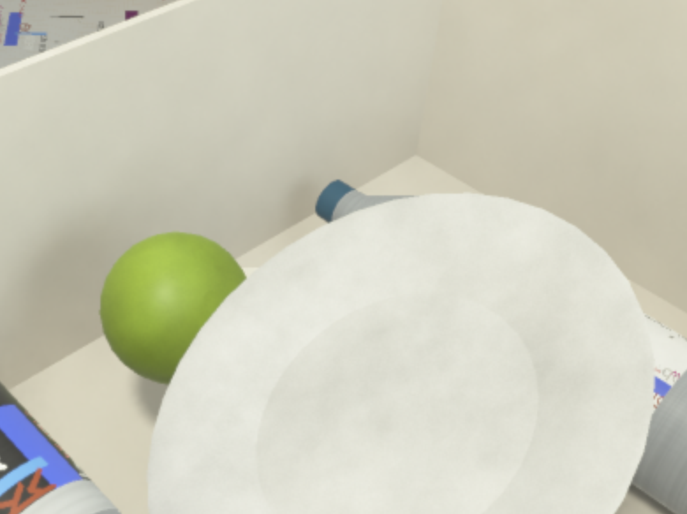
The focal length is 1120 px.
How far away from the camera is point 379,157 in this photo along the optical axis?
876 millimetres

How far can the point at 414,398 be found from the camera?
1.550 feet

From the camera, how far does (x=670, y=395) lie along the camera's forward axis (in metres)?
0.622

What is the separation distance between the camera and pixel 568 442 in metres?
0.423

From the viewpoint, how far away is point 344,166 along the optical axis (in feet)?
2.767

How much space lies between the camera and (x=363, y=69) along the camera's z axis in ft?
2.613

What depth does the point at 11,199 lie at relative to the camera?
0.602 metres

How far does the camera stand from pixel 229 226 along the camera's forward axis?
0.770 meters
